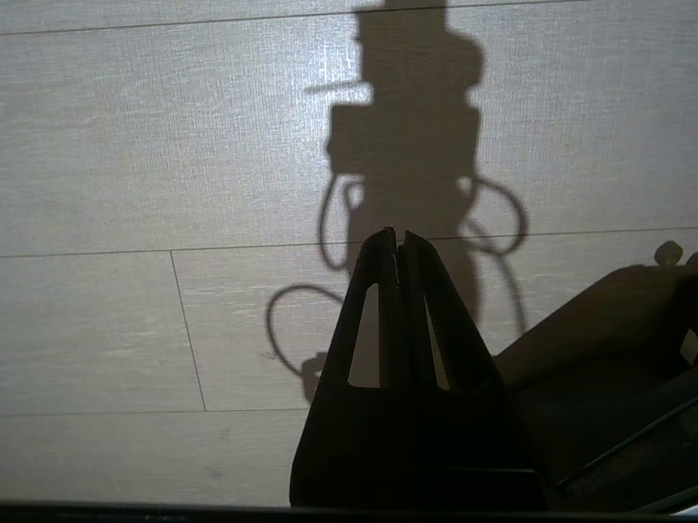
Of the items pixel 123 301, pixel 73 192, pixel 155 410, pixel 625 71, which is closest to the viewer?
pixel 625 71

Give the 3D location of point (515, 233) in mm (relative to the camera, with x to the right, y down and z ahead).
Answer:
(160, -27, 450)

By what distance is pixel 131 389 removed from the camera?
532 millimetres

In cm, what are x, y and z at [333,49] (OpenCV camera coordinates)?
(-1.3, -17.8, 39.5)

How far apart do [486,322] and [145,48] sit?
407 mm

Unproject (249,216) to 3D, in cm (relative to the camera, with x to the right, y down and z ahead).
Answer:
(-9.4, -4.3, 45.0)

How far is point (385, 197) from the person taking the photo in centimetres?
44.0

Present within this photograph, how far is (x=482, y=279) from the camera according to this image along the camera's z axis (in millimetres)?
468

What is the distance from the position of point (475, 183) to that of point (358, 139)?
11.5 cm

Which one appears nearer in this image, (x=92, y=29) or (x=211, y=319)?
(x=92, y=29)

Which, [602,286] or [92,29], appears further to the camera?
[602,286]

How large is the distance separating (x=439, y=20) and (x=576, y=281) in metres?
0.278

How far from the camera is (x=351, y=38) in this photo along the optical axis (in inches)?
15.41

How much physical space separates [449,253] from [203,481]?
0.415 metres

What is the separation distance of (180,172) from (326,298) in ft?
0.602

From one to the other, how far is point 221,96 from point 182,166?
2.91 inches

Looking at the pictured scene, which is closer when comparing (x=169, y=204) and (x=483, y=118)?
(x=483, y=118)

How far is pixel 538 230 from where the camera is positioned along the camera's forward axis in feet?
1.470

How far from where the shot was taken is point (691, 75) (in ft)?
1.288

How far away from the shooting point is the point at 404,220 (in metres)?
0.448

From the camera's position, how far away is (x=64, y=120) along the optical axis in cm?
42.4

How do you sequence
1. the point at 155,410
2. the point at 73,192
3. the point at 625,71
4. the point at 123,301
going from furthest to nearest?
the point at 155,410
the point at 123,301
the point at 73,192
the point at 625,71

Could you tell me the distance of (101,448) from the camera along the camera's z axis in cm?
56.8
